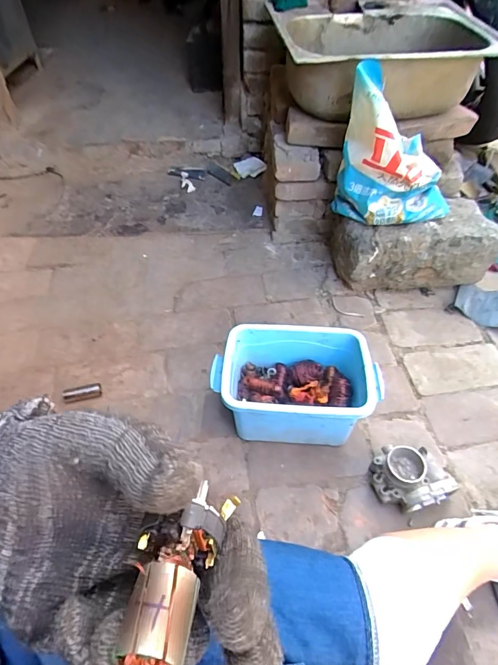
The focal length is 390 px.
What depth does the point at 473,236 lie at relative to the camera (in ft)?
2.91

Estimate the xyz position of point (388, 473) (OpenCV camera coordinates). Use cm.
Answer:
(24.2, 24.4, 68.1)

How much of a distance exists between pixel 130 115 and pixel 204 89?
315 millimetres

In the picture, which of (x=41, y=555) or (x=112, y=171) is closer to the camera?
(x=41, y=555)

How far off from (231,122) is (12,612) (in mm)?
1458

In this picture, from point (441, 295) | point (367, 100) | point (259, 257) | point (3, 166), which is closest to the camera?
point (367, 100)

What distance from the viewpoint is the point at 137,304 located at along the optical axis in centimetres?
102.7

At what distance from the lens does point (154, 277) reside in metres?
1.09

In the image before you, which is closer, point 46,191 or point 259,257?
point 259,257

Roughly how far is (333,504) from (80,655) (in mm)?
629

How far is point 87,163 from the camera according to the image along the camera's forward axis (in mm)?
1408

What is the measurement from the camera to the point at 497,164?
4.066 feet

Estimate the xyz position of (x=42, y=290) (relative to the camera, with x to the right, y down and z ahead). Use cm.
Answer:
(-55.8, -11.4, 106.3)

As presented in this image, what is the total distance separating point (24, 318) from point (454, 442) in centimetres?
103.2

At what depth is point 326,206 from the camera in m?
1.06

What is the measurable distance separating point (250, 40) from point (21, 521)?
4.321 ft

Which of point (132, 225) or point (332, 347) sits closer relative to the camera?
point (332, 347)

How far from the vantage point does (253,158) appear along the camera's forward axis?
1.34 m

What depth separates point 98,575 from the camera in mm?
162

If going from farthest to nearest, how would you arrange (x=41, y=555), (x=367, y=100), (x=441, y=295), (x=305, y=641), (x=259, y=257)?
(x=259, y=257) > (x=441, y=295) > (x=367, y=100) > (x=305, y=641) > (x=41, y=555)

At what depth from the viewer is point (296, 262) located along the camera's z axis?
1.10 meters

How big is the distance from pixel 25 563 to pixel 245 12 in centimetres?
134.3

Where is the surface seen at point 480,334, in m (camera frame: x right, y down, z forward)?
(0.549, 0.004, 0.930)
